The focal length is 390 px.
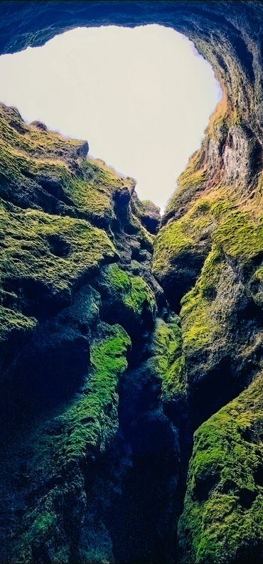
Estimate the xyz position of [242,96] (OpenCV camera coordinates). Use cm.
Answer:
(596, -1001, 2088)

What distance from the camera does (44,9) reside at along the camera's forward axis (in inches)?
711

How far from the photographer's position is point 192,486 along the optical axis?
1314 cm

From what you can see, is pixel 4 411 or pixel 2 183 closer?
pixel 4 411

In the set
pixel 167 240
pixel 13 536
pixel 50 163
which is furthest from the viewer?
pixel 167 240

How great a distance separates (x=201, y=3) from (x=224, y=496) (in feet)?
61.4

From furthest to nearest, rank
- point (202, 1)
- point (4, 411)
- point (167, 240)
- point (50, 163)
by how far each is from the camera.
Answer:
1. point (167, 240)
2. point (50, 163)
3. point (202, 1)
4. point (4, 411)

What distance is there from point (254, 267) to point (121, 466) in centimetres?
976

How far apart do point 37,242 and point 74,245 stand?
2.19 meters

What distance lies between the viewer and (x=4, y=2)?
16.0 metres

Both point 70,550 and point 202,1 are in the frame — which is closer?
point 70,550

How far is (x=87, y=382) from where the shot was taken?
1545 cm

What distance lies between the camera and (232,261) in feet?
58.8

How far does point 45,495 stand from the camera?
38.4 feet

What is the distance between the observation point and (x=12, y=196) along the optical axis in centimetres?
1795

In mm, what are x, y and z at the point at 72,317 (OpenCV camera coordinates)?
(-2460, 1491, 16234)

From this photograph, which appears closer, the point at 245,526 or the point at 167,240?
the point at 245,526

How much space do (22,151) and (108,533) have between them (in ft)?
61.3

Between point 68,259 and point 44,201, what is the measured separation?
4389 mm

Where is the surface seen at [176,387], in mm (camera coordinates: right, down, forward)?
(2068, 4821, 17734)

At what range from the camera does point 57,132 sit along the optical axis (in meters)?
28.3

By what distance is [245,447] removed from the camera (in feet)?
42.5

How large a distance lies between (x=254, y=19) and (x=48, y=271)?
12.8 m
